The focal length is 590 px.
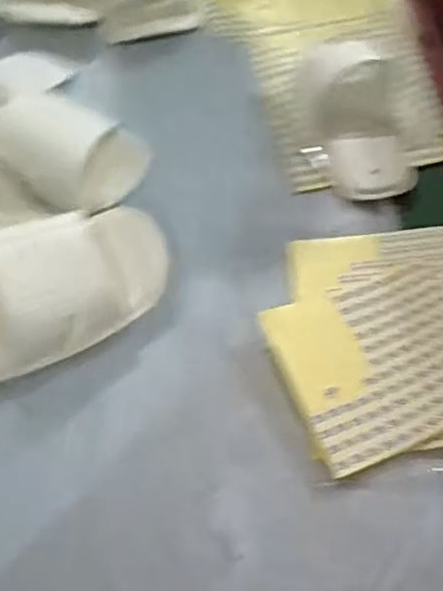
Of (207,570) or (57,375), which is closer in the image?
(207,570)

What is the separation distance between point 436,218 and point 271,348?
0.731 ft

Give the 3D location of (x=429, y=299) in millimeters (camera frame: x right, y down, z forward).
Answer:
(191, 5, 519)

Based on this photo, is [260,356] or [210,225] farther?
[210,225]

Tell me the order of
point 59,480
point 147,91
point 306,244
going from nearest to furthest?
point 59,480
point 306,244
point 147,91

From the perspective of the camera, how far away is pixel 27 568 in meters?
0.46

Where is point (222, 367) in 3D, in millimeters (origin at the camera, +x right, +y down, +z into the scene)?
(3, 65, 517)

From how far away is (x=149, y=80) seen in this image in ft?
2.51

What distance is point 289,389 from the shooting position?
19.14 inches

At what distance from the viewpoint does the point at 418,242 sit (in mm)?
557

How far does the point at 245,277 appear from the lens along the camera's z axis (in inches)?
22.36

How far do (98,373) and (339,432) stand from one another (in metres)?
0.21

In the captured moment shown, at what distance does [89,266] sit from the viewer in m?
0.52

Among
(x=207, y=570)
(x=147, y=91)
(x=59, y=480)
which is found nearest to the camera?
(x=207, y=570)

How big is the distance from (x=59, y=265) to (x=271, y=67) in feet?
1.15

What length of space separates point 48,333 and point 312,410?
0.746 ft

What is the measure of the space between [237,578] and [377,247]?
1.058 feet

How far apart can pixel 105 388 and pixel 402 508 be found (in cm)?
26.3

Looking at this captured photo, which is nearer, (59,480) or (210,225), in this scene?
(59,480)

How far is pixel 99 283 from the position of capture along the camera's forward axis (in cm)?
52.9

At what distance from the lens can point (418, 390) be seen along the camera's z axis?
0.47 meters

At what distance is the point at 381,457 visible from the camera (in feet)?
1.47

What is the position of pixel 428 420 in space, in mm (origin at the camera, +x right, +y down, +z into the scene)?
(169, 103, 456)
